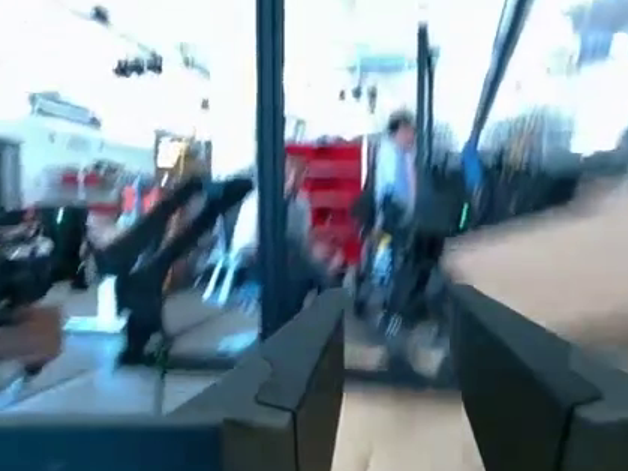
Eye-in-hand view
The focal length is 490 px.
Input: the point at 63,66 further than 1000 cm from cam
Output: no
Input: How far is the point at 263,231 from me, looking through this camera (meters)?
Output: 0.779 m
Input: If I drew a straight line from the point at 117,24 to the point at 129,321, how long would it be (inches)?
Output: 154.1 in
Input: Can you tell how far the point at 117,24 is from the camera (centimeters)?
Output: 405.0 cm
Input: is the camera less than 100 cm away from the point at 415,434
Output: yes
